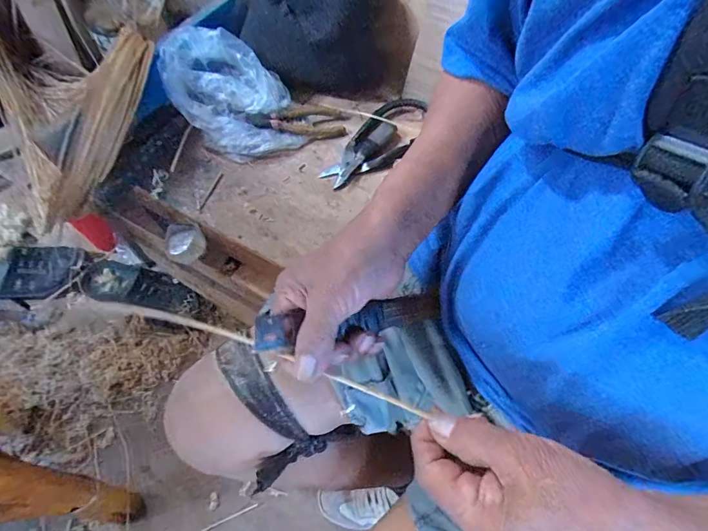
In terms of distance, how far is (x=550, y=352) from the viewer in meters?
0.238

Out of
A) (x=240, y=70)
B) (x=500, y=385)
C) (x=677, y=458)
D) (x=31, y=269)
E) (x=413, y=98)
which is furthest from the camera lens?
(x=31, y=269)

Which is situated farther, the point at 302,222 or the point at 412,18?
the point at 412,18

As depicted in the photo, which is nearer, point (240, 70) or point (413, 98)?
point (240, 70)

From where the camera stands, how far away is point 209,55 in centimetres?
59.4

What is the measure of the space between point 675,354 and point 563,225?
8.7 cm

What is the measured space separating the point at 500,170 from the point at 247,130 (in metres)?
0.413

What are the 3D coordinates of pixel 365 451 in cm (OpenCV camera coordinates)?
(1.3, 20.2, 43.0)

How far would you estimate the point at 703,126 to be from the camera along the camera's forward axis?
6.48 inches

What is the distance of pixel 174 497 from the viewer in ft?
2.024

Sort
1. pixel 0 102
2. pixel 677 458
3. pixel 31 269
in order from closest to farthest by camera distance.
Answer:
1. pixel 677 458
2. pixel 31 269
3. pixel 0 102

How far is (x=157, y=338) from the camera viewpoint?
29.09 inches

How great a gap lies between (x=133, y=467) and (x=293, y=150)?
1.854ft

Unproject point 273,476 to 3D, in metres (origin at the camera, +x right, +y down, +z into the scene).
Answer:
(-0.072, 0.187, 0.351)

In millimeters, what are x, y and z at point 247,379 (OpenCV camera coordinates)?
(-93, 100, 347)

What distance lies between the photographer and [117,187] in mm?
518

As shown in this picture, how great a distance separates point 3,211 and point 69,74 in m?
0.434

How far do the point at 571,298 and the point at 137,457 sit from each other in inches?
27.42

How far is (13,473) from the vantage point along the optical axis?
361mm

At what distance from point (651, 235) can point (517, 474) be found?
0.140 metres

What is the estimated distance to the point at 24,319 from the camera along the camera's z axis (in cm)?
75.9

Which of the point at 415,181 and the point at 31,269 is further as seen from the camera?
the point at 31,269

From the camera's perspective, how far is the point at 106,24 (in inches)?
33.80
